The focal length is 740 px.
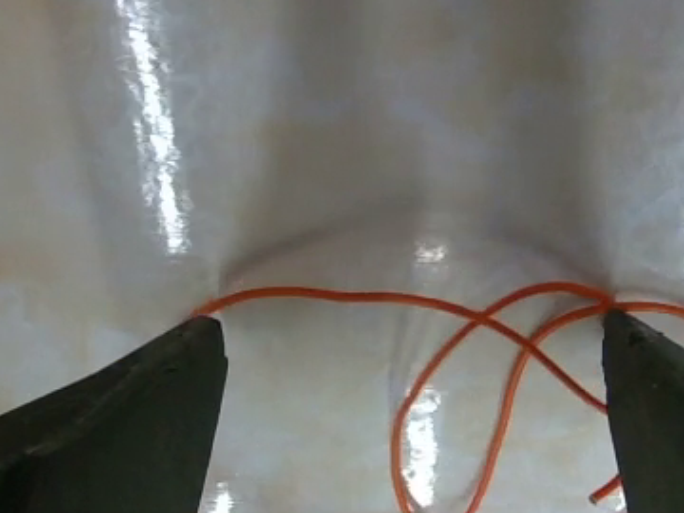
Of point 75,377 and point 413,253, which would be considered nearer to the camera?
point 413,253

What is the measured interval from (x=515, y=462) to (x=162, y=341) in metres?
0.089

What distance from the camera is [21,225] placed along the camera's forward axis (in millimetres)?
153

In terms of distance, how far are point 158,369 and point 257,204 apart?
0.041 m

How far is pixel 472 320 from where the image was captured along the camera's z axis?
0.151 meters

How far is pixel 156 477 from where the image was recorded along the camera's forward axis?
0.372 feet

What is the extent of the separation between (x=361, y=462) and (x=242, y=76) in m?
0.095

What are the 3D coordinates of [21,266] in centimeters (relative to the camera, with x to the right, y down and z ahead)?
(-6.6, 0.2, 15.8)

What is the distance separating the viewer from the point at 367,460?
0.176 m

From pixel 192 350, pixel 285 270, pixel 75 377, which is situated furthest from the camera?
pixel 75 377

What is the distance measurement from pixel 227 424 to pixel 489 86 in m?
0.099

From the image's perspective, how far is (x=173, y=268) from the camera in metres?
0.154

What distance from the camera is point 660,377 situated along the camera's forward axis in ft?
0.356

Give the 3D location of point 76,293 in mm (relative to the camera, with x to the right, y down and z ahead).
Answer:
(-55, 8, 160)

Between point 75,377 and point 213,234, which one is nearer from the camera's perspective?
point 213,234

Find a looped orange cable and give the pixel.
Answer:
(494, 352)

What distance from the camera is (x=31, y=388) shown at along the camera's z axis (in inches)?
6.96

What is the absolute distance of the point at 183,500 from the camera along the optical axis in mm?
126
